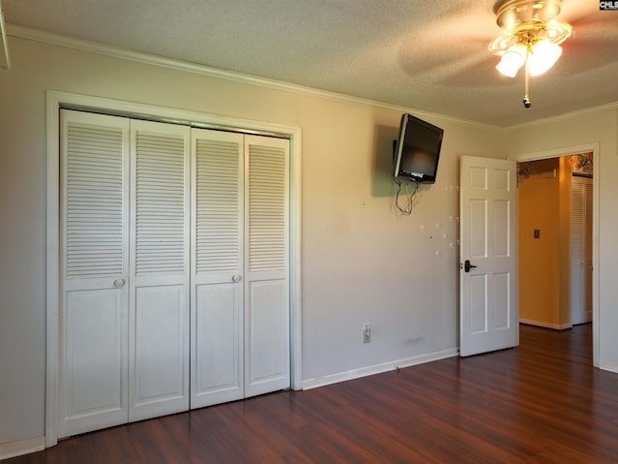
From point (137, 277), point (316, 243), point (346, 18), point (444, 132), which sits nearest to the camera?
point (346, 18)

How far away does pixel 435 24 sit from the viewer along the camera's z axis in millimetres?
2281

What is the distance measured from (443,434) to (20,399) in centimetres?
246

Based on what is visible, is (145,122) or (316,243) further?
(316,243)

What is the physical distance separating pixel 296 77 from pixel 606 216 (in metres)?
3.03

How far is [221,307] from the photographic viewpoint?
3.05 m

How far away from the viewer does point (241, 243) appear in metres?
3.12

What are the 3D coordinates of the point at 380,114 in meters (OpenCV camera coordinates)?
(0.63, -1.04, 3.76)

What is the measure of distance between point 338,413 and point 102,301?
1.71m

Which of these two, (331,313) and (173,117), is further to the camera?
(331,313)

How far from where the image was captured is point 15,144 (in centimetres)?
238

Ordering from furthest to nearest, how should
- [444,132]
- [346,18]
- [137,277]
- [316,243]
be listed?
[444,132] → [316,243] → [137,277] → [346,18]

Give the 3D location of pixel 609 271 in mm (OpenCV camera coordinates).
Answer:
(2699, 356, 3809)

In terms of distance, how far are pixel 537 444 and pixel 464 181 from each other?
96.4 inches

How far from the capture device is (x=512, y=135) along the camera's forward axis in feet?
15.1

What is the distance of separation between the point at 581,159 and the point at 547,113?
5.92ft

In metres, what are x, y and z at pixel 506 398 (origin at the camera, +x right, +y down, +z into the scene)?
(1.46, 1.23, 3.14)

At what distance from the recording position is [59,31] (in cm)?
239

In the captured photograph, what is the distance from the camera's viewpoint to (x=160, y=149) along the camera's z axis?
111 inches

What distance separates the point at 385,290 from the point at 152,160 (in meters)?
2.22

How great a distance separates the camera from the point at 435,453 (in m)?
2.36

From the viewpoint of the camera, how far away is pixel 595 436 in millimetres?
2553

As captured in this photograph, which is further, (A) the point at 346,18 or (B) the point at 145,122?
(B) the point at 145,122
